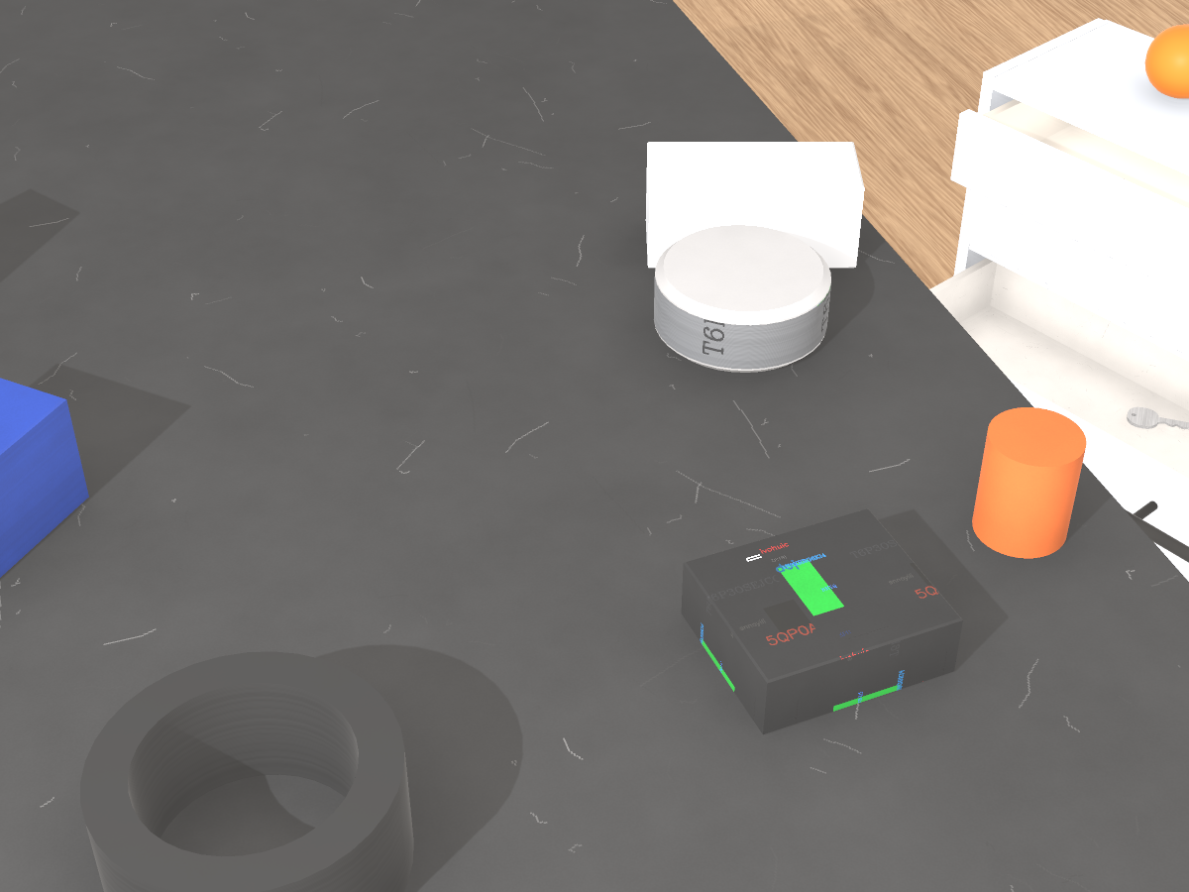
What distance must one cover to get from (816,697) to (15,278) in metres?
0.488

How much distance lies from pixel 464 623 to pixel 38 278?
1.130 feet

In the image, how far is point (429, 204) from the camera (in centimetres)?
97.2

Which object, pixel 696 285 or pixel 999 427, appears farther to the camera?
pixel 696 285

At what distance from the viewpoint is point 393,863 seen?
0.595 meters

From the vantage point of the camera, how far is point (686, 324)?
0.841 metres

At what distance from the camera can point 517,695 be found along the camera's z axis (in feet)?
2.246

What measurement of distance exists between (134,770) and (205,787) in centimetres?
5.0

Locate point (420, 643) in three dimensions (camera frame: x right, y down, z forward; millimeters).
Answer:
(-69, 78, 707)

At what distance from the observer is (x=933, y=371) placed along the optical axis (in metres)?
0.851

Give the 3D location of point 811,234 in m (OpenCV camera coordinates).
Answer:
(0.111, -0.108, 0.908)

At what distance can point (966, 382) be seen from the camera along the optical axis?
0.844 meters

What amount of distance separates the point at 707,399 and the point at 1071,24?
2.030 meters

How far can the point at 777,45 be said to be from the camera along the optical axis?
2601mm

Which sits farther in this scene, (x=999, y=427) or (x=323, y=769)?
(x=999, y=427)

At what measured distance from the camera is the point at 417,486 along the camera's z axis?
78.3 centimetres

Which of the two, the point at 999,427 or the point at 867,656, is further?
the point at 999,427

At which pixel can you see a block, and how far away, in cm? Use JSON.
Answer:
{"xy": [756, 192], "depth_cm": 89.3}
